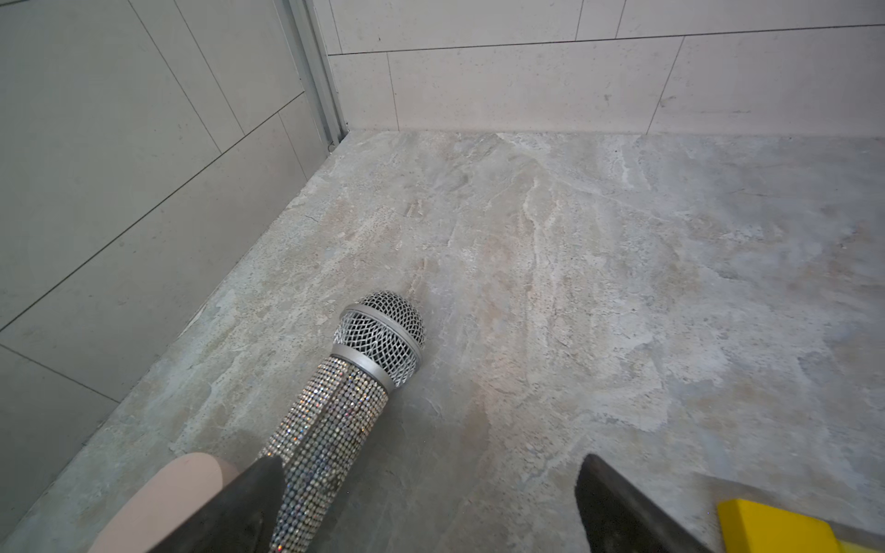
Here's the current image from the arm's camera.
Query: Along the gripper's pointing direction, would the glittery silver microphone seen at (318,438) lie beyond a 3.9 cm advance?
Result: No.
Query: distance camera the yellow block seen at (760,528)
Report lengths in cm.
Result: Approximately 11.6 cm.
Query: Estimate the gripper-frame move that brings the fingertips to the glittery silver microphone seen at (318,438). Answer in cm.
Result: Go 4.6 cm left, 2.1 cm down and 2.6 cm forward.
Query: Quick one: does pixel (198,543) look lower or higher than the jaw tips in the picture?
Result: In the picture, pixel (198,543) appears lower than the jaw tips.
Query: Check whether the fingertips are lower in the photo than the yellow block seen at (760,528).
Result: No.
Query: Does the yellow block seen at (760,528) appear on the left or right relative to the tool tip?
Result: Right!
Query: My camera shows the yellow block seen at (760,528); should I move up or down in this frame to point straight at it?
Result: The gripper should go down.
